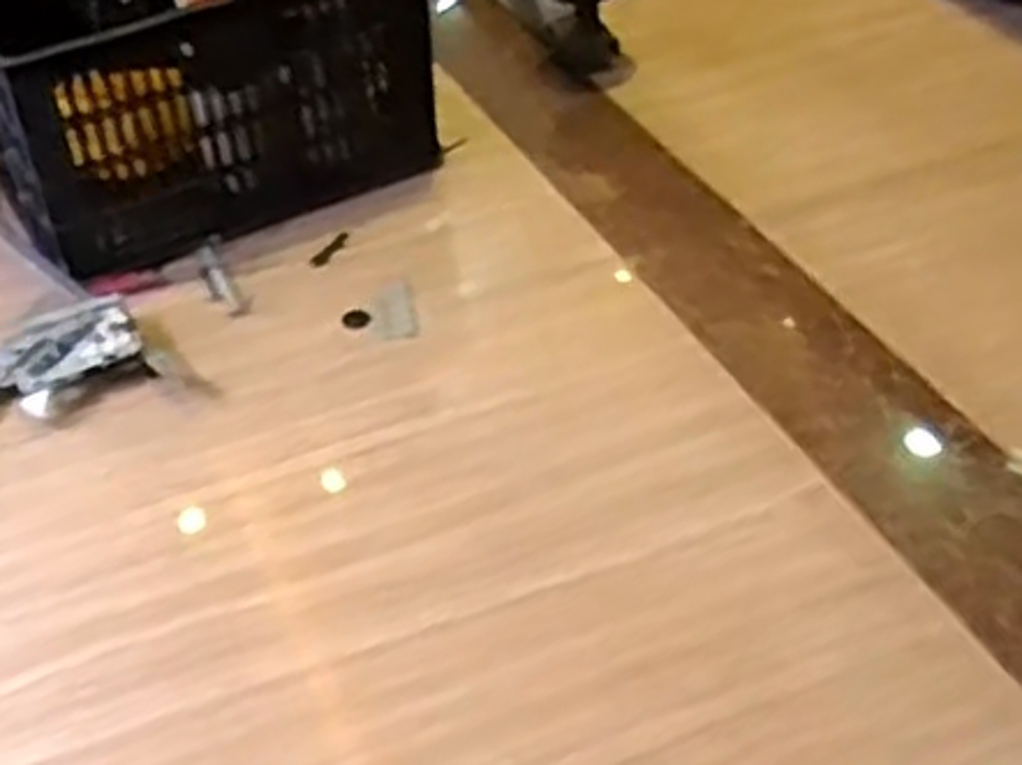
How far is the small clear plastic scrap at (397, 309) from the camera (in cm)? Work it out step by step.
Opposite edges: (398, 279), (398, 340)
True size ≈ 6.3 cm
Size in pixels = 340 − 279 = 61 px
Focal length ≈ 1440 px
Depth = focal length × true size ÷ size in pixels = 1440 × 6.3 ÷ 61 = 148.7 cm
